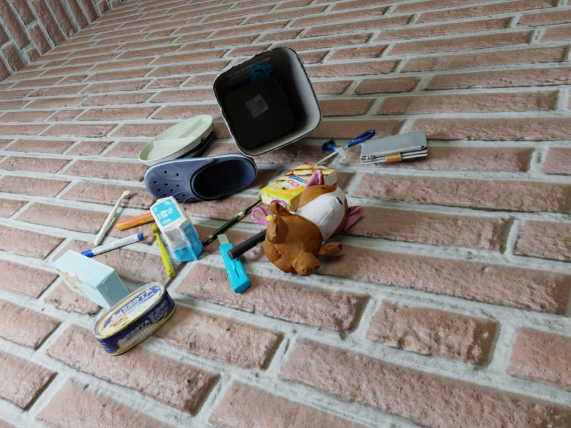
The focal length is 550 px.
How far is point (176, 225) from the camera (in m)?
1.07
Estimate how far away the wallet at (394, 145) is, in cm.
110.9
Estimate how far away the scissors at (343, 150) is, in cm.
116.7
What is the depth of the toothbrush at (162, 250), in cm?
113.0
